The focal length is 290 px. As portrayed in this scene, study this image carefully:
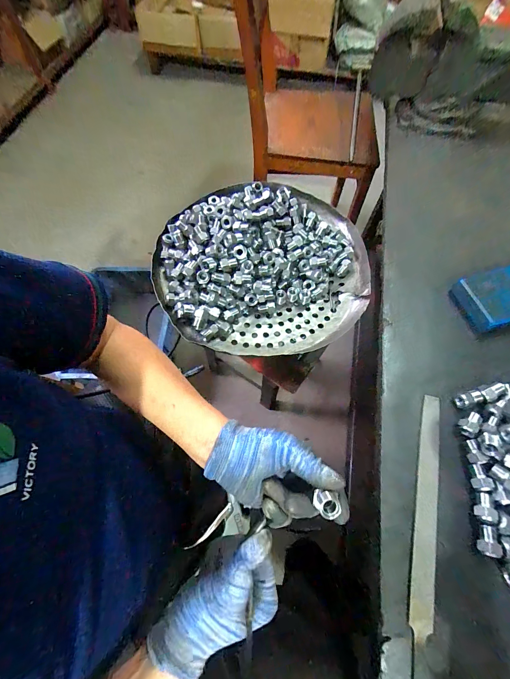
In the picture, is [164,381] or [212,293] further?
[212,293]

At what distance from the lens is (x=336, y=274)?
1.794 feet

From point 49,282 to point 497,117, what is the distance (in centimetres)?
94.4

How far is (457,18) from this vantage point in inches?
21.51

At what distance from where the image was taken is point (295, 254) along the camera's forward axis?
0.527m

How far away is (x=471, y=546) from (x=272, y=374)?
37.9cm

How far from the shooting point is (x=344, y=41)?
1.609 metres

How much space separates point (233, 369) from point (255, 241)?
1.656 feet

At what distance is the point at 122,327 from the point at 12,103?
1.785 metres

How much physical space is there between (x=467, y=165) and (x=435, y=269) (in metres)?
0.283

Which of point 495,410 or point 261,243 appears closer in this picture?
point 495,410

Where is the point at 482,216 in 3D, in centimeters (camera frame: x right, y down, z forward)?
(61.8, -33.7, 79.1)

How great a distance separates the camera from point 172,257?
1.712 ft

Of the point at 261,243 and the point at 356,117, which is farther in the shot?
the point at 356,117

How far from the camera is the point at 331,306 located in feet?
1.740

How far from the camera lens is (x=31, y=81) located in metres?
1.355

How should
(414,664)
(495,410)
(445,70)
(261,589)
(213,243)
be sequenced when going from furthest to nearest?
(445,70) → (213,243) → (495,410) → (414,664) → (261,589)

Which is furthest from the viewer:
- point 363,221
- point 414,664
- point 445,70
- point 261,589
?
point 363,221

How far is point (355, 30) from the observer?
1591 mm

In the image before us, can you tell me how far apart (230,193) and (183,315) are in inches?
11.27

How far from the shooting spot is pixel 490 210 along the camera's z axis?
0.776m

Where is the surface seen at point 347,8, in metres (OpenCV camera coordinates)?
(0.499, -1.801, 1.570)

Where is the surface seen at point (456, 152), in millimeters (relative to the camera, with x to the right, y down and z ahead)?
(502, -466, 722)
